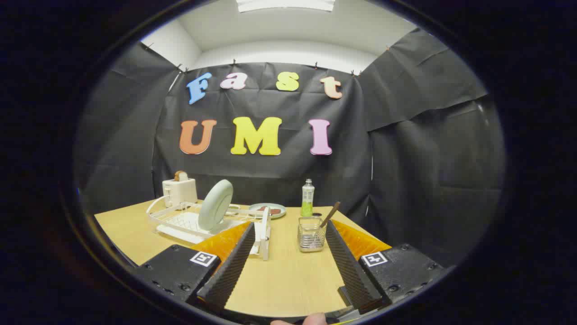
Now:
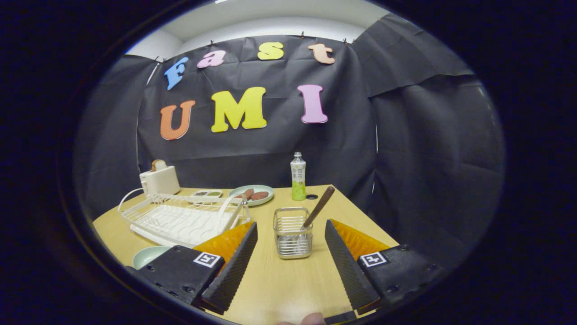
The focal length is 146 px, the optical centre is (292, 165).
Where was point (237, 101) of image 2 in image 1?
[256, 128]
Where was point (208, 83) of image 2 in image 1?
[229, 105]
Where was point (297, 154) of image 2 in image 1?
[308, 180]
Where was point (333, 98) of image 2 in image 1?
[337, 132]
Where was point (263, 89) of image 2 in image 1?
[280, 120]
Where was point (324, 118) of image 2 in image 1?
[329, 151]
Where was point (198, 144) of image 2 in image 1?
[216, 163]
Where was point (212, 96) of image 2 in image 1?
[234, 120]
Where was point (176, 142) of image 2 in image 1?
[195, 157]
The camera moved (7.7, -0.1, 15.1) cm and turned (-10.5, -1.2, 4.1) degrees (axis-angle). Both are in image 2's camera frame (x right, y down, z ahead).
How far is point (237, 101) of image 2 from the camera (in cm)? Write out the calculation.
Match in image 1: (256, 128)
Lens distortion: too large to triangulate
Estimated depth ~ 76.8 cm
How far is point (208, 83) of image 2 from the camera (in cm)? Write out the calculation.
Match in image 1: (229, 105)
Lens distortion: too large to triangulate
Estimated depth ~ 69.3 cm
